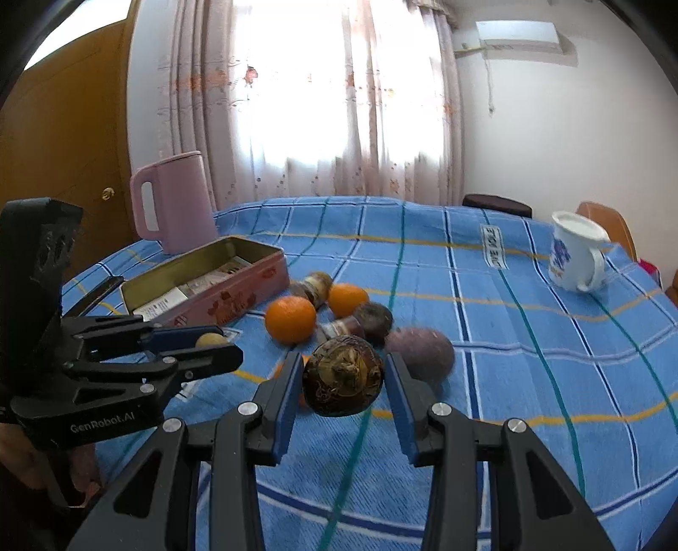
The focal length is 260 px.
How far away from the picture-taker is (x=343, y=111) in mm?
1220

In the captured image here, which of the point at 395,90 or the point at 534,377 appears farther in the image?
the point at 395,90

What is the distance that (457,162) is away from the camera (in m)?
2.007

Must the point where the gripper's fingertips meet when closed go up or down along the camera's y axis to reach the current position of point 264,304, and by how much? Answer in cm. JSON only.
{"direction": "up", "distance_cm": 2.2}

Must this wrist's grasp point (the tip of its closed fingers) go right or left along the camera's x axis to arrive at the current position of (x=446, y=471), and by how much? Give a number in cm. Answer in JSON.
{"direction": "right", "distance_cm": 2.5}

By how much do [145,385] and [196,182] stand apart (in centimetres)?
51.3

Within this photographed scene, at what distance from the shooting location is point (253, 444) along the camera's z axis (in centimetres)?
6.5

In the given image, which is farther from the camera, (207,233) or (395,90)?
(395,90)

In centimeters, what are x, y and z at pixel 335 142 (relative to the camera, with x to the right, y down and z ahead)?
(-3.7, -85.2, 131.2)

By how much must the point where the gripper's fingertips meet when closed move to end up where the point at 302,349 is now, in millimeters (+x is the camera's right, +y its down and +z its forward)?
(-35, 14, 93)

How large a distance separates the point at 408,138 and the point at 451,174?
2.177 ft

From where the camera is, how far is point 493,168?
76.35 inches

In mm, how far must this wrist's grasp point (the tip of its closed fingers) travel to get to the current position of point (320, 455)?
64

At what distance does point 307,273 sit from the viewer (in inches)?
13.78

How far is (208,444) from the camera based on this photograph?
0.062 metres

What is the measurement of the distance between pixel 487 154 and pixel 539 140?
564 millimetres

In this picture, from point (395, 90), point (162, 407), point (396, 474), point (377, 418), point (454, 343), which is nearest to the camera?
point (162, 407)

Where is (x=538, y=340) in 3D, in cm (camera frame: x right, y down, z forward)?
(19.2, 4.7, 19.7)

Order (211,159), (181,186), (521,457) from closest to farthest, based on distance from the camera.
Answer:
(521,457)
(181,186)
(211,159)

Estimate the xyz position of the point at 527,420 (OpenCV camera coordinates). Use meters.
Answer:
(0.128, 0.089, 0.129)

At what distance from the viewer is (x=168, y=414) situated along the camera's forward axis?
6.03 inches

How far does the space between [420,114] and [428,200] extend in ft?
2.439

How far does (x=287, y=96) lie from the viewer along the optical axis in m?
1.013

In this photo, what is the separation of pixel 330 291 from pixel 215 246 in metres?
0.227

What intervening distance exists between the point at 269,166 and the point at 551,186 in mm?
2253

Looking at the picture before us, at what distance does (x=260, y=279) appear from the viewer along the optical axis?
284mm
